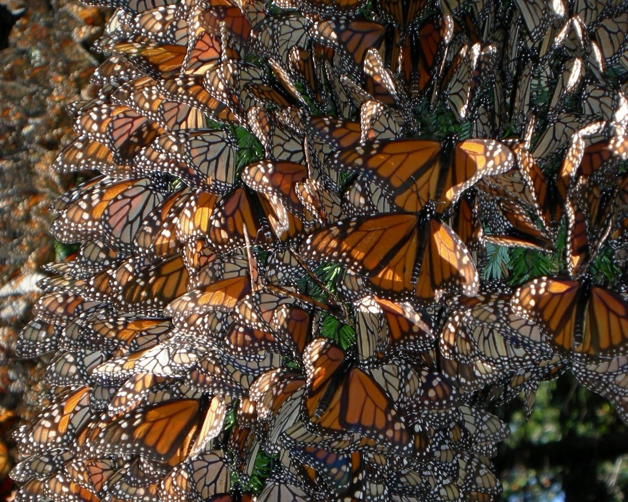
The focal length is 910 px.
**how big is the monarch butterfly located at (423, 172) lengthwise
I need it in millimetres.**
I'd put the monarch butterfly located at (423, 172) at 86 mm.

